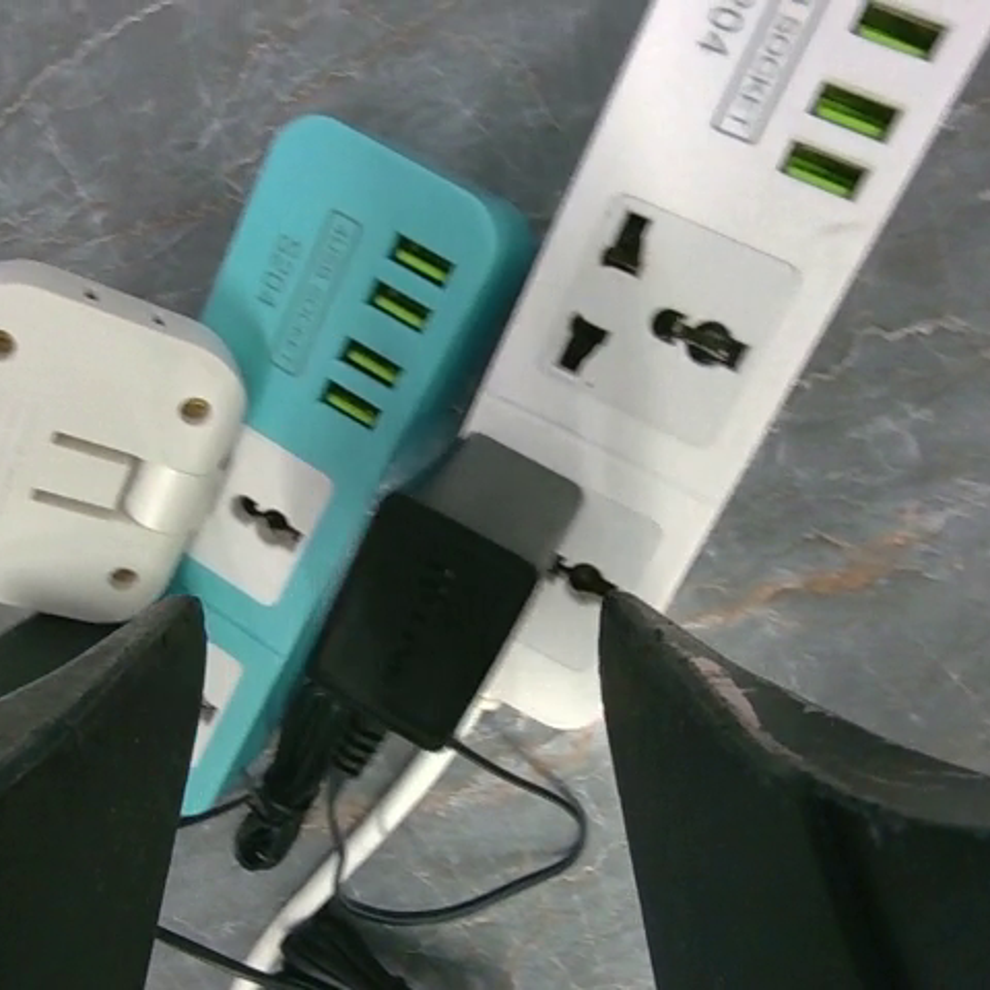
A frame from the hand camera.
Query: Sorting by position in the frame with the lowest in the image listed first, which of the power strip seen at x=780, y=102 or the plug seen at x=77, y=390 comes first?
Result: The plug
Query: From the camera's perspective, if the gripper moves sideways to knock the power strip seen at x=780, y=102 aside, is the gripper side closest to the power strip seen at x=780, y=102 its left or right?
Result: Right
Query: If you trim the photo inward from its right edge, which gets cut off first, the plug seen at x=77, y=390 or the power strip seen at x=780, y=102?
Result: The power strip
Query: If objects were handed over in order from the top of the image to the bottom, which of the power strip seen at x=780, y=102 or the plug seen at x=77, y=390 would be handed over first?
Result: The power strip
